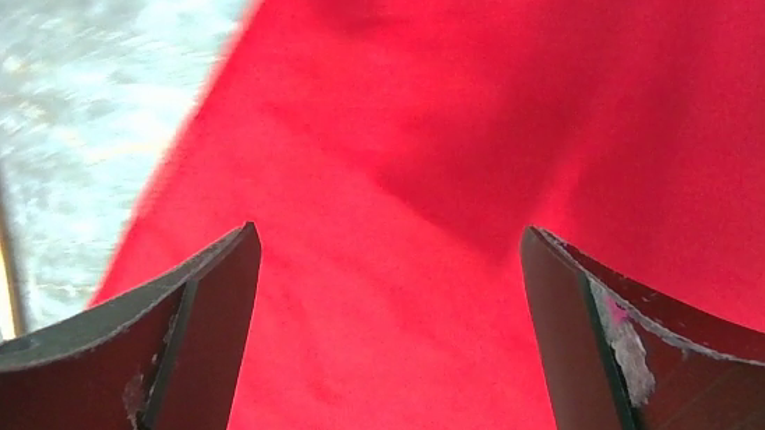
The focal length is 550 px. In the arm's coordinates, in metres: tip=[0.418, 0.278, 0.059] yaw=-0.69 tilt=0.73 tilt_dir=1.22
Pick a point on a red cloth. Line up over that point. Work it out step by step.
Red cloth: at (574, 32)
Going straight down, the gripper lands at: (426, 203)
Offset right in the picture ≈ 0.047 m
Offset up in the picture ≈ 0.057 m
Picture right, in the arm's axes = (cos(yaw), sin(yaw)) = (cos(-0.69), sin(-0.69)) = (0.771, -0.637)
Picture up, in the arm's axes = (-sin(yaw), cos(yaw)) = (0.637, 0.771)
Move = offset right · picture right + offset up · picture up = 0.047 · (0.771, -0.637) + 0.057 · (0.637, 0.771) = (0.073, 0.014) m
New position = tip + move = (0.418, 0.278) + (0.073, 0.014) = (0.491, 0.292) m
Distance to move = √(0.073² + 0.014²) = 0.074 m
Lined up already (within 0.02 m)? 0.074 ≥ 0.02, so no
